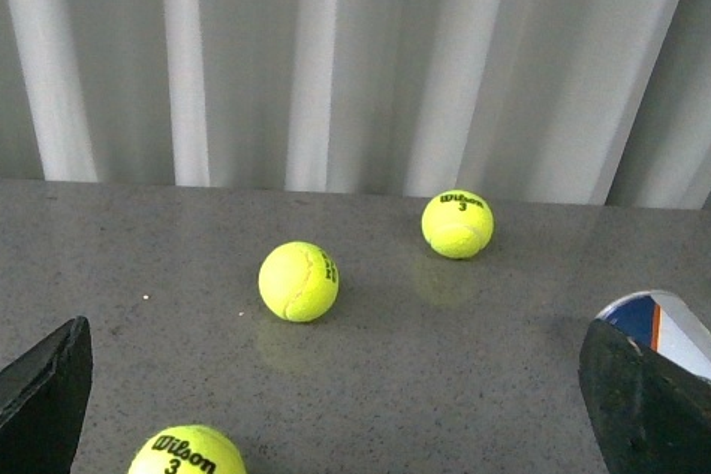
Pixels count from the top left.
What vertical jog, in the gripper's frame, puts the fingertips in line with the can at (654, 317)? 174 mm down.
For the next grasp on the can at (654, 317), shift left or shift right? Right.
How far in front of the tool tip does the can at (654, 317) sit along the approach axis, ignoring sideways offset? 217 mm.
